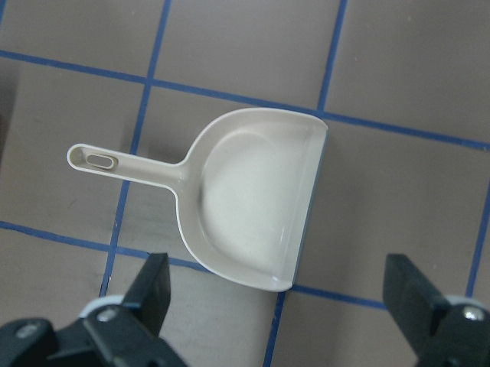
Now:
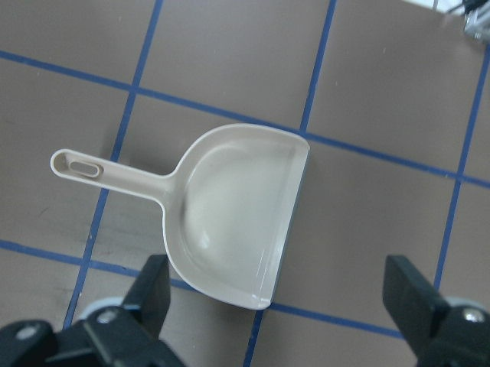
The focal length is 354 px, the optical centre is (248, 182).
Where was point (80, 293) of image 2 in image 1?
[110, 277]
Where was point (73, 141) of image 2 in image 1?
[95, 135]
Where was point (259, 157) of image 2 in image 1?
[274, 139]
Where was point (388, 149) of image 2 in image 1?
[414, 122]
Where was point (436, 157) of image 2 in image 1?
[470, 127]
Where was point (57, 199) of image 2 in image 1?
[84, 190]
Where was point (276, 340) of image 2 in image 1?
[298, 323]
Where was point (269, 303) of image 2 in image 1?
[290, 285]
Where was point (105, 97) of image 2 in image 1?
[122, 91]
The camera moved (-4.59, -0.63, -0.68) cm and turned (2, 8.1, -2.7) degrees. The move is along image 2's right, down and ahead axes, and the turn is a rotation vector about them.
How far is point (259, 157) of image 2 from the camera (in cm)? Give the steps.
In image 1: (274, 139)
Lens distortion: small
Corrected for the turn = (274, 139) rotated by (-2, -8.1, 2.7) degrees = (226, 152)
Disparity in x = 226 − 259 = -33 px
Pixels from centre = 226 − 248 = -22 px
Depth = (focal length × move right − pixels from centre × move ahead) / disparity = (354 × (-4.59) − (-22) × (-0.68)) / (-33) = (-1624.86 − 14.96) / (-33) = -1639.82 / (-33) = 49.7 cm
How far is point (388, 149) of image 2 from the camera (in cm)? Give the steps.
In image 1: (414, 122)
Lens distortion: small
Corrected for the turn = (414, 122) rotated by (-2, -8.1, 2.7) degrees = (358, 144)
Disparity in x = 358 − 388 = -30 px
Pixels from centre = 358 − 248 = 110 px
Depth = (focal length × move right − pixels from centre × move ahead) / disparity = (354 × (-4.59) − 110 × (-0.68)) / (-30) = (-1624.86 − (-74.8)) / (-30) = -1550.06 / (-30) = 51.7 cm
